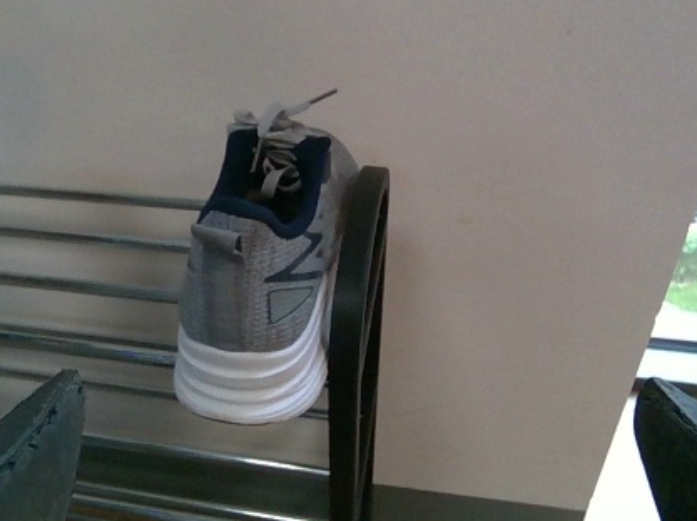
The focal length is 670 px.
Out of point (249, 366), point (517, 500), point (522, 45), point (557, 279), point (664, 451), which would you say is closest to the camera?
point (664, 451)

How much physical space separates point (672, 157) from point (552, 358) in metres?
0.219

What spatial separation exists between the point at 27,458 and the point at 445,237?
52.3cm

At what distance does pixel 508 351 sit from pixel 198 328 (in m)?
0.404

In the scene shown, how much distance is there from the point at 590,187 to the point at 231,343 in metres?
0.357

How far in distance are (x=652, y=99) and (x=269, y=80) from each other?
0.947 ft

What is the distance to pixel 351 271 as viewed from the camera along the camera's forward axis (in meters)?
0.372

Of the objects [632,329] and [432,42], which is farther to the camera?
[632,329]

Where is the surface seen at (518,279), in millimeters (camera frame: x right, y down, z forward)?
(150, 17, 602)

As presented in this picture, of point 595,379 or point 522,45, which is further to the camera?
point 595,379

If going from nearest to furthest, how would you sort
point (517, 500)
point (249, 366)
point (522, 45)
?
point (249, 366) < point (522, 45) < point (517, 500)

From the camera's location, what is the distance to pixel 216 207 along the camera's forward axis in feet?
0.945

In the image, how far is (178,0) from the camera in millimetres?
492

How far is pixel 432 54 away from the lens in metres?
0.498

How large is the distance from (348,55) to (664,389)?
444 millimetres

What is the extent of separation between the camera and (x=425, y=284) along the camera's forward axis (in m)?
0.613

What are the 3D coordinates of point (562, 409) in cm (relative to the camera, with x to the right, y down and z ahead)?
(21.4, 15.0, 68.5)

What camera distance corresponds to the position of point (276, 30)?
49.8 cm

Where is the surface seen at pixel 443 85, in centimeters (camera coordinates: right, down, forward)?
(7.2, -13.4, 51.1)

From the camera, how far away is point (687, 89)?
1.630ft

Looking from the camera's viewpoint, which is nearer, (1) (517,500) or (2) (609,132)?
(2) (609,132)

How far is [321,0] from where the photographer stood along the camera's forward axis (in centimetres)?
48.2

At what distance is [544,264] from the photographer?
592mm
